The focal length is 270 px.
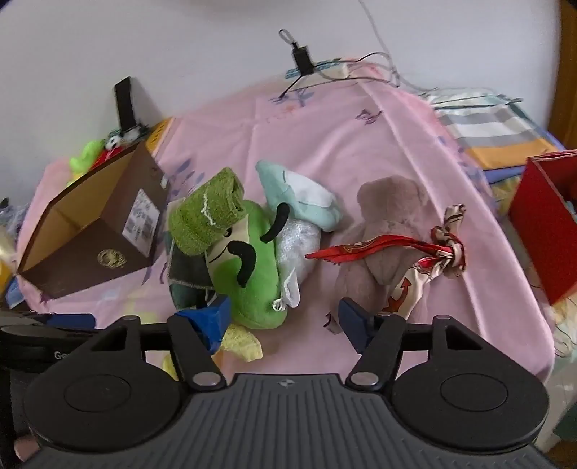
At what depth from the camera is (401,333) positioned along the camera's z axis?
7.7 cm

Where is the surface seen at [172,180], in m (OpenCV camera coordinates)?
(-0.225, -0.106, 0.481)

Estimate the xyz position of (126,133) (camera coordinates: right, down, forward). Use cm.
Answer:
(-48.7, -30.3, 65.6)

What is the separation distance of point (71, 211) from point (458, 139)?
2.836ft

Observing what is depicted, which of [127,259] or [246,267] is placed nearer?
[246,267]

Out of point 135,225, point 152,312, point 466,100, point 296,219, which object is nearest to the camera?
point 296,219

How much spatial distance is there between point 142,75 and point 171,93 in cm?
11.2

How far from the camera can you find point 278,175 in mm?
260

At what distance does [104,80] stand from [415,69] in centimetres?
93.7

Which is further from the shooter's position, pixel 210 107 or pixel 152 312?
pixel 210 107

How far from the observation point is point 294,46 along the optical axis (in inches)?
19.71

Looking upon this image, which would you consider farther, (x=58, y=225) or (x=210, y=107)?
(x=210, y=107)

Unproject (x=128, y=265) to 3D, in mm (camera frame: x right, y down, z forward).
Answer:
(-231, 44, 337)

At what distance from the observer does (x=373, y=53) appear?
595 mm

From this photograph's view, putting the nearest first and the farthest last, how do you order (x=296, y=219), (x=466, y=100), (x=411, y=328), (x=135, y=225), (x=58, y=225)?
(x=411, y=328), (x=296, y=219), (x=135, y=225), (x=58, y=225), (x=466, y=100)

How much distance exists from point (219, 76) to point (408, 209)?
65.6 centimetres

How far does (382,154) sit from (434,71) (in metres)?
0.573

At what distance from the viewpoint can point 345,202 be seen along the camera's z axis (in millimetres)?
318

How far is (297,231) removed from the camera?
0.248 m

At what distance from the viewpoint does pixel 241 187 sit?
0.236 meters

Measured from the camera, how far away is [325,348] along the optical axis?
0.750 ft

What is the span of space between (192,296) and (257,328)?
0.090 metres

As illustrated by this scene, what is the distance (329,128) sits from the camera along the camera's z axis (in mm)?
428
